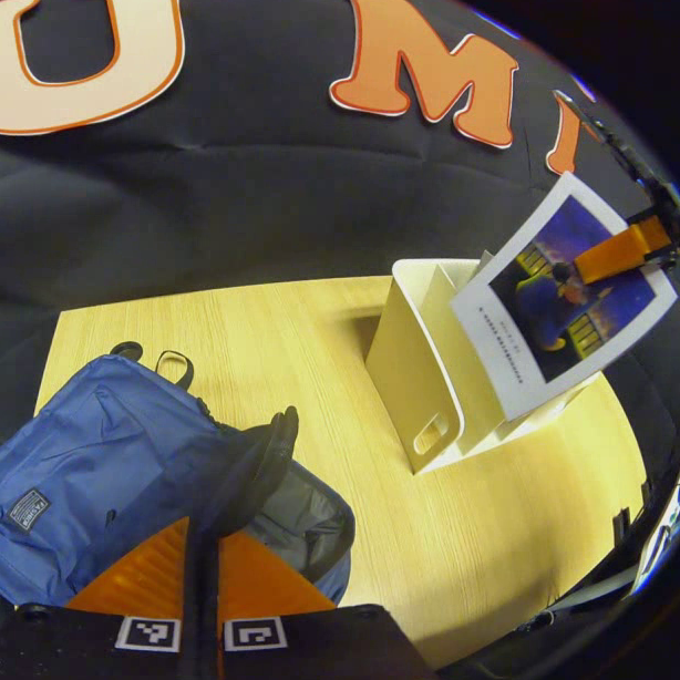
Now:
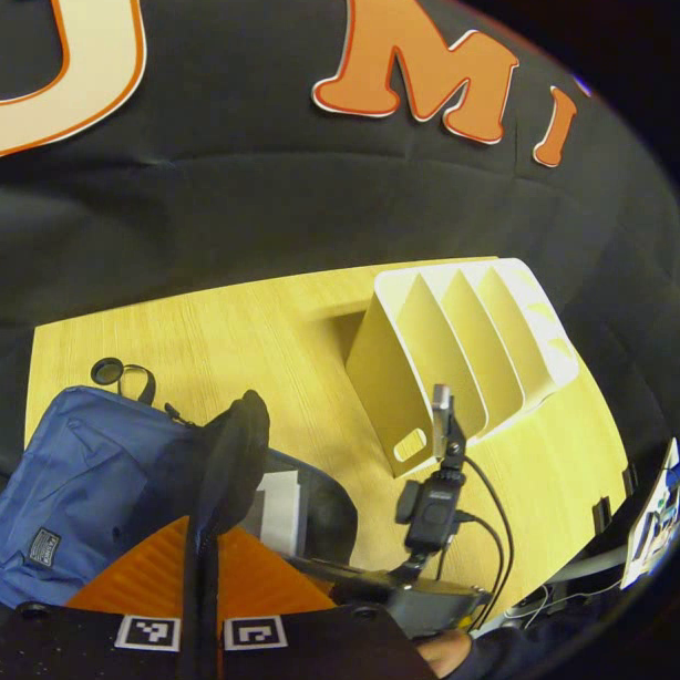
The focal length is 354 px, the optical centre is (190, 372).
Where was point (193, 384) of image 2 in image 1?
[213, 376]
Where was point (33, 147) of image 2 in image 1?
[80, 126]
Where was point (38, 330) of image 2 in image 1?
[63, 315]
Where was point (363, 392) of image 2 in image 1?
[383, 387]
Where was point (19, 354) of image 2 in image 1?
[41, 337]
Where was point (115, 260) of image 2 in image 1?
[145, 246]
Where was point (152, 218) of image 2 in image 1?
[183, 204]
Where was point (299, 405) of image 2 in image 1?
[316, 396]
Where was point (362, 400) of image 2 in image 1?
[381, 395]
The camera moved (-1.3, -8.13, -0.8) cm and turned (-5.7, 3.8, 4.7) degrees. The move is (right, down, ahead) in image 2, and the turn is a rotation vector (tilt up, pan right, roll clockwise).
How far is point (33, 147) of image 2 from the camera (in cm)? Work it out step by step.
Match in image 1: (80, 126)
Lens distortion: too large to triangulate
Depth ≈ 28.2 cm
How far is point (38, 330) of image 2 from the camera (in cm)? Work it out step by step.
Match in image 1: (63, 315)
Lens distortion: too large to triangulate
Depth ≈ 66.4 cm
